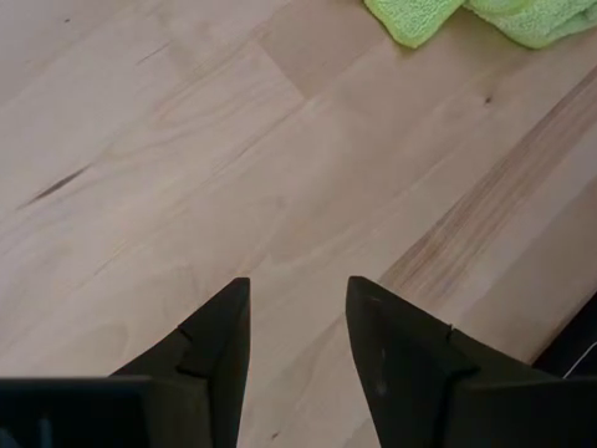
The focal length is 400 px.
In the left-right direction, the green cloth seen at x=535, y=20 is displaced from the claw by 5.3 in to the right.
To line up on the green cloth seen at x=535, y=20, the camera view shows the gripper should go up.
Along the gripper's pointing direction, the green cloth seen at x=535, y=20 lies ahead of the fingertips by 5.4 in.
